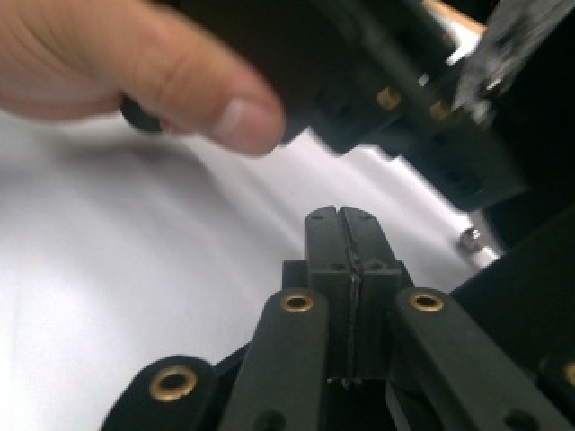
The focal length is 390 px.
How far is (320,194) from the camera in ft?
0.621

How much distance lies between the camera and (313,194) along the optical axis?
188 millimetres

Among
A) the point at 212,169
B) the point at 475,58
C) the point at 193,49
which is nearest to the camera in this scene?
the point at 193,49

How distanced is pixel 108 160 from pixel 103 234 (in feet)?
0.134

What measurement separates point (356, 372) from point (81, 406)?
0.277 feet

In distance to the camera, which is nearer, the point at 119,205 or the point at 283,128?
the point at 283,128

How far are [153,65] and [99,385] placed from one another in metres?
0.094

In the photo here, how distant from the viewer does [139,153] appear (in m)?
0.184

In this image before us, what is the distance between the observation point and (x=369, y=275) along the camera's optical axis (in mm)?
74

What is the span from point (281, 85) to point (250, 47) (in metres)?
0.011

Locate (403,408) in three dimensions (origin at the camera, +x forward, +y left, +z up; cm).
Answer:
(6.6, -2.0, -3.3)

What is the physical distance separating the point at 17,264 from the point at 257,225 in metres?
0.088

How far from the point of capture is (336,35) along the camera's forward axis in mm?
87

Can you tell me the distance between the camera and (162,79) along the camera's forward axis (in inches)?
3.54

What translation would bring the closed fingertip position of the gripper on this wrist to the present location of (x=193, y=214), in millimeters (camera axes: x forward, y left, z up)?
(55, 54, 7)

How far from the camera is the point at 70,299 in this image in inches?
5.28

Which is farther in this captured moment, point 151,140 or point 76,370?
point 151,140

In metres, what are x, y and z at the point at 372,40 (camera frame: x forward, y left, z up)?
(0.091, -0.020, 0.041)

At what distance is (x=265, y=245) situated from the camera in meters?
0.164

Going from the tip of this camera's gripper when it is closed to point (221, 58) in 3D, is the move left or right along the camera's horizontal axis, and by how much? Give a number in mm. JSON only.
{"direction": "left", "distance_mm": 29}

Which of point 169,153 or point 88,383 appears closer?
point 88,383

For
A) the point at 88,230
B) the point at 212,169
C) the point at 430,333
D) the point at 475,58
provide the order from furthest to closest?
1. the point at 212,169
2. the point at 88,230
3. the point at 475,58
4. the point at 430,333

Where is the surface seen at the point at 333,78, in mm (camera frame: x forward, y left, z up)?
(92, -11, 33)

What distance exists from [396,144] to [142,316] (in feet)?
0.329

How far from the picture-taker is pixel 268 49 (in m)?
0.091

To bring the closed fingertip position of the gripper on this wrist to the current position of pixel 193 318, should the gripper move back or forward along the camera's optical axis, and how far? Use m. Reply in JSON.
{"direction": "forward", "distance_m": 0.026}

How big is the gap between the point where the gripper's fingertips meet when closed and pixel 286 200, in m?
0.073
